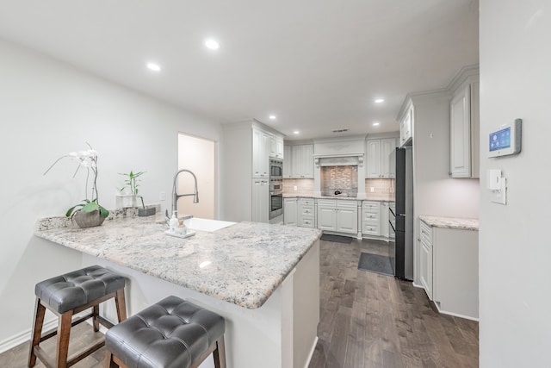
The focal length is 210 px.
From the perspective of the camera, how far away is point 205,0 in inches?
48.9

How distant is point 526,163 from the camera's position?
0.77 metres

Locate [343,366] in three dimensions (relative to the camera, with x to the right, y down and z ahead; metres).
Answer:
(0.48, 1.29, 1.46)

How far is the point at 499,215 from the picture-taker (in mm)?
929

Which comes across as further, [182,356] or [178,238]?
[178,238]

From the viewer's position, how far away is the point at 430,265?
215 cm

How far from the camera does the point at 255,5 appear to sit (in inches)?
50.6

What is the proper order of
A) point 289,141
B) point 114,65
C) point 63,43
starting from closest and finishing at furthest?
point 63,43
point 114,65
point 289,141

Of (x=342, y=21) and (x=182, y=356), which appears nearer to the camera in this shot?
(x=182, y=356)

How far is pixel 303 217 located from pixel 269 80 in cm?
374

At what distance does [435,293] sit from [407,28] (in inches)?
95.3

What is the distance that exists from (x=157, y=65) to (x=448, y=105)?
3.24 m

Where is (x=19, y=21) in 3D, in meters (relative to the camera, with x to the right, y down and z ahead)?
(-1.75, -1.11, 1.41)

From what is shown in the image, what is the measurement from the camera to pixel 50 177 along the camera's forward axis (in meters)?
1.81

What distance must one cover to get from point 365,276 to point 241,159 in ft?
8.95

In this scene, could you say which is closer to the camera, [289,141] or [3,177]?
[3,177]

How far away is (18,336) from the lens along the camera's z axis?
1.65 meters

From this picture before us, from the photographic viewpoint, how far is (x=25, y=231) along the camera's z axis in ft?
5.52

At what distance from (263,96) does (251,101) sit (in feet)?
0.72

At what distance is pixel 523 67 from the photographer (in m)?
0.78

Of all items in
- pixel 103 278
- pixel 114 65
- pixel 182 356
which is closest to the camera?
pixel 182 356

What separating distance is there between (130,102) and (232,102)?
121 cm

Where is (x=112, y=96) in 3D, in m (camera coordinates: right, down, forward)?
(-1.79, -0.95, 2.26)
